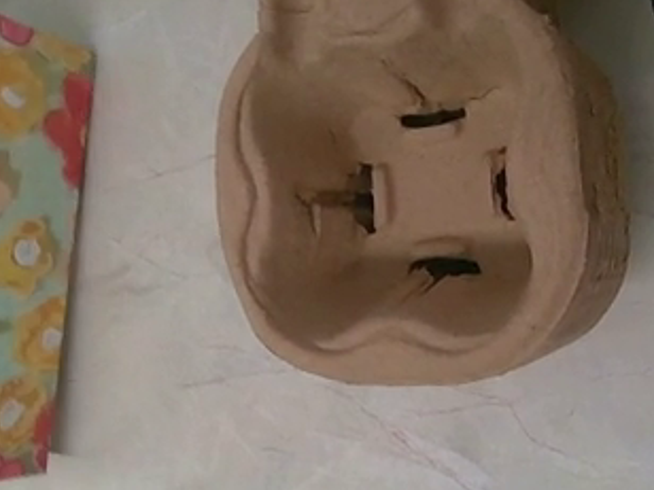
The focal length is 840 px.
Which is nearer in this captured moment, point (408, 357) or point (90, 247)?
point (408, 357)

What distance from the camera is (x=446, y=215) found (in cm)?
25.4

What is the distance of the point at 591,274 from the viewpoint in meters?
0.202

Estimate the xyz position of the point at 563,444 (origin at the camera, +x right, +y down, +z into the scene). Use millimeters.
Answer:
(86, 73, 296)

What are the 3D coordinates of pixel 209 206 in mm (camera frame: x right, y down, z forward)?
(-52, -17, 383)

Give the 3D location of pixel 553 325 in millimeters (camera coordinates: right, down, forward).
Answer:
(55, 20, 198)

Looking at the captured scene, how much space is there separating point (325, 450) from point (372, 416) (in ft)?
0.090

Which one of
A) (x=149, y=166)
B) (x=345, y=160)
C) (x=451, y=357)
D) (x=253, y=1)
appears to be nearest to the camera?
(x=451, y=357)

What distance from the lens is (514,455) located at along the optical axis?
1.003 feet

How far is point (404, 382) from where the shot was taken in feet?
0.717

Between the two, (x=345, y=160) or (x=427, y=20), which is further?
(x=345, y=160)

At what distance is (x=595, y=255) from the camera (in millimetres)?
203

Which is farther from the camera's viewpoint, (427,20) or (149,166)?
(149,166)

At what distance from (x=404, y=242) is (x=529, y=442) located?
99 mm

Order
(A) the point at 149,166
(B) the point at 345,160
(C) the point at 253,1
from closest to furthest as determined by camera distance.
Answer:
(B) the point at 345,160
(C) the point at 253,1
(A) the point at 149,166

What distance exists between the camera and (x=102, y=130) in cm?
42.0

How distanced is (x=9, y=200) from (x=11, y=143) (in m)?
0.026

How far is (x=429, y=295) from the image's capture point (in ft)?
0.768

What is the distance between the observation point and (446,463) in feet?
1.052

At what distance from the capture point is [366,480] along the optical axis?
33.9 centimetres

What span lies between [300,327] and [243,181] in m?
0.045

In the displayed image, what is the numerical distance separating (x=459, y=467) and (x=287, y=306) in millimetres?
118

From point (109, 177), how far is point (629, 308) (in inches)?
10.07
